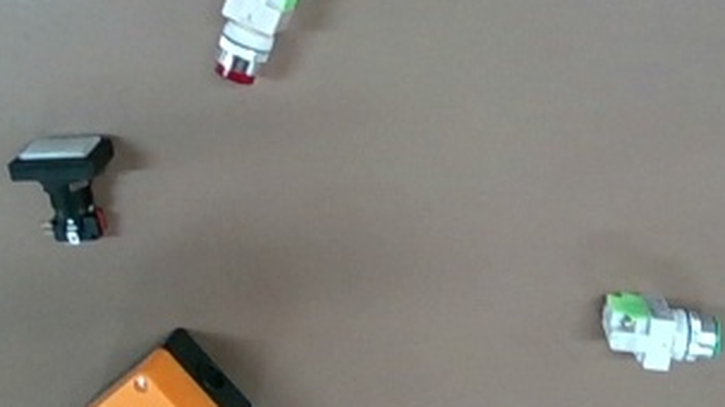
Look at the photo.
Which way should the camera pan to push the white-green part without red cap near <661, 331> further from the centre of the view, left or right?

Left

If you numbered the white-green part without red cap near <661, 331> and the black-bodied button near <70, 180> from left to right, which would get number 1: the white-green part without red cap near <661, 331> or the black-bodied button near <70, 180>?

The black-bodied button

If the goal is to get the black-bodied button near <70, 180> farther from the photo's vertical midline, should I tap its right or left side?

Right

